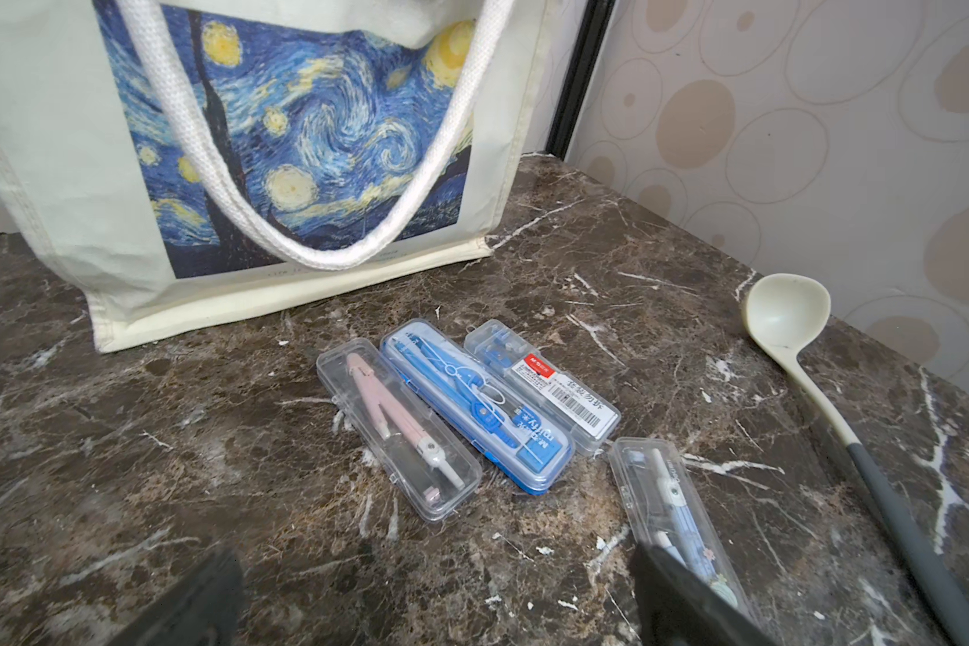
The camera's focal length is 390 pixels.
[request] Gripper's trailing side when heading for the marble, camera view: right or left?
[reply] Right.
[request] With a left-right mirroring error, which side of the gripper would the marble show up on in the camera image, right or left?
[reply] Right.
